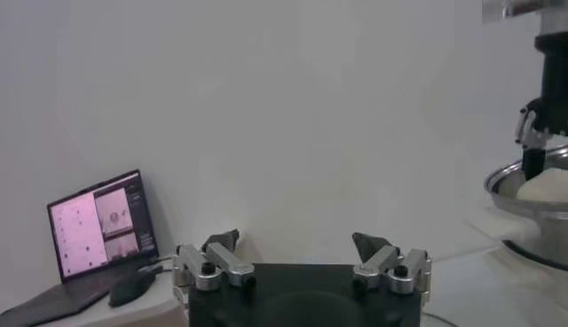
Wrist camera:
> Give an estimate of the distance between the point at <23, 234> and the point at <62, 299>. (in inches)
18.4 in.
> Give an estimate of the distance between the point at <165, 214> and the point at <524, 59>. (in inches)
37.2 in.
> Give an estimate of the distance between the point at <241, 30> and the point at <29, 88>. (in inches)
28.7 in.
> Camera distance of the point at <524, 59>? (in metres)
0.593 m.
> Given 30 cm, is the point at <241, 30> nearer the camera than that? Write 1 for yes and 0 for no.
0
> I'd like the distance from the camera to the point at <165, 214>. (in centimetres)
84.1 cm.
